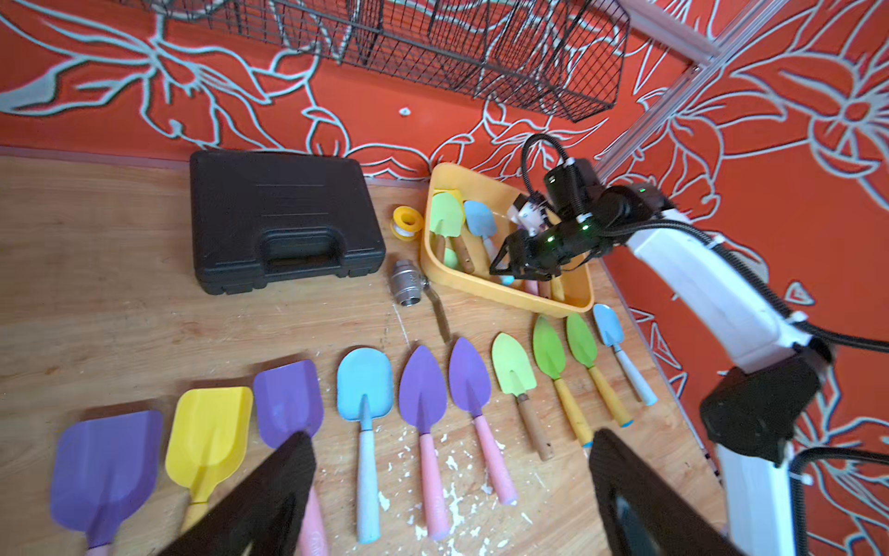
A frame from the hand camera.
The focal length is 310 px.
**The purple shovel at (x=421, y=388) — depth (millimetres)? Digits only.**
451

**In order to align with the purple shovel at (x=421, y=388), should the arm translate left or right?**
left

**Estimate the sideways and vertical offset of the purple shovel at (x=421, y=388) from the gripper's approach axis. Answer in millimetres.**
left 41 / down 260

